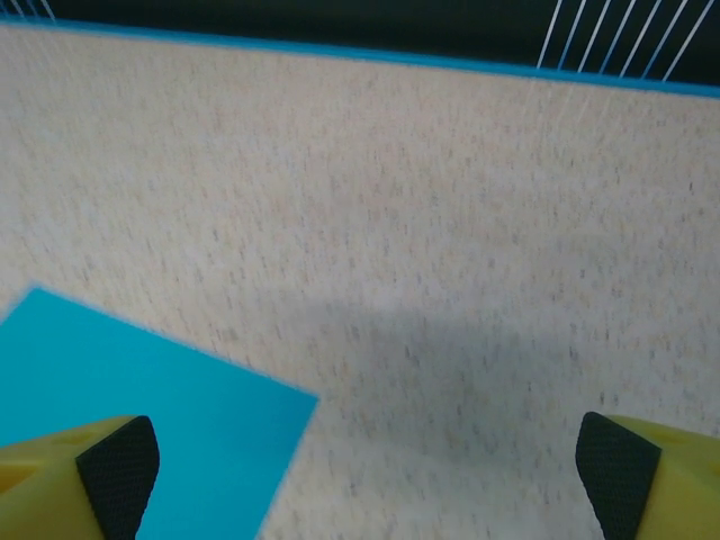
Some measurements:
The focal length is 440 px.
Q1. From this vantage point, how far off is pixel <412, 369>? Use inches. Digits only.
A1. 9.1

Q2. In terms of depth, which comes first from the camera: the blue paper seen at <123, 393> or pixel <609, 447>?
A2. pixel <609, 447>

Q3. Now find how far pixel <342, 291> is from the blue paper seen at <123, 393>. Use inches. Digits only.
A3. 5.0

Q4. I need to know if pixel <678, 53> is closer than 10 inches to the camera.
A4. No

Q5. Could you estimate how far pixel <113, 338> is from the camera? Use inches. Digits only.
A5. 9.6

